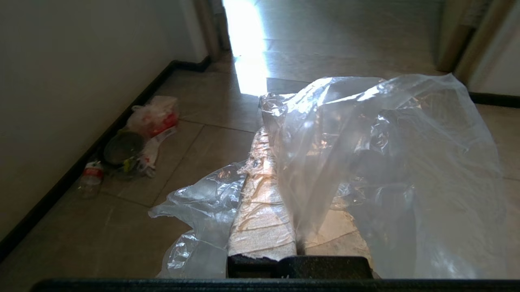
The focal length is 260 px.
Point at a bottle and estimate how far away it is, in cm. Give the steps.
Position in the image: (91, 179)
Edges: (86, 198), (96, 158)
Span in pixels = √((96 − 86)² + (198 − 158)²) = 41 px
Real span ≈ 14.7 cm
Depth = focal length × real span ÷ span in pixels = 260 × 14.7 ÷ 41 = 93.2 cm
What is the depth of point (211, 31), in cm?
135.9
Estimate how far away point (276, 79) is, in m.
1.29
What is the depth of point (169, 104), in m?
1.10
